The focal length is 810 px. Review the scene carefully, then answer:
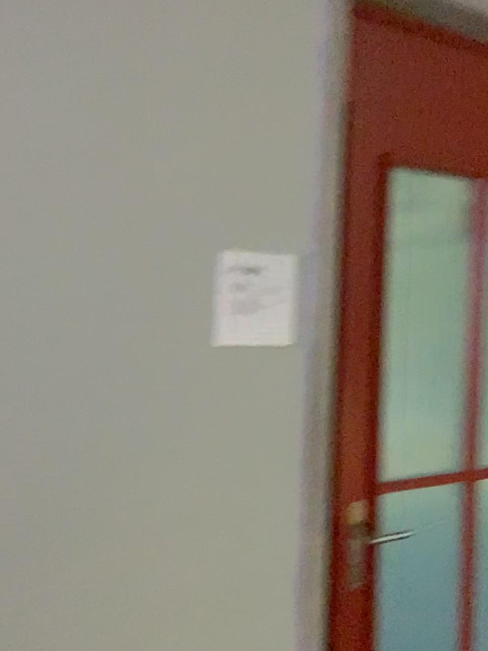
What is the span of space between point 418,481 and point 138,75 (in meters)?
1.33

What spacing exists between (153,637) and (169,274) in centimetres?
77

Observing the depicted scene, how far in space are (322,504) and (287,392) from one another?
0.32m

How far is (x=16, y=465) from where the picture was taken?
1.54m

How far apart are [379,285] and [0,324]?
40.1 inches

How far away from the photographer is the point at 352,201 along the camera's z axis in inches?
81.1

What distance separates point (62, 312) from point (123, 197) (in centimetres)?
26

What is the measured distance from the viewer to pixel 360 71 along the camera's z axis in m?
2.07

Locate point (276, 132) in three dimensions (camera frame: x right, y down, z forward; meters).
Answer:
(0.07, -0.44, 1.85)

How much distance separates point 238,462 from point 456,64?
1305mm

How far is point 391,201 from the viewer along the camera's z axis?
2755mm

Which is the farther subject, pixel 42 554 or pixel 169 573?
pixel 169 573

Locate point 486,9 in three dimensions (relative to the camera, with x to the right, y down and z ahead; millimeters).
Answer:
(661, -857, 2198)

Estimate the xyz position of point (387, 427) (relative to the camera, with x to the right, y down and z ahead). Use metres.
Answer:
(0.39, 0.28, 2.20)

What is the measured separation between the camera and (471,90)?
233 centimetres

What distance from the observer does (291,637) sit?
6.33 ft

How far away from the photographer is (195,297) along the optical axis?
1.75 metres

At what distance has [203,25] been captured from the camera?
173 cm

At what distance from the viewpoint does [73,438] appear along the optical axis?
1.60 metres
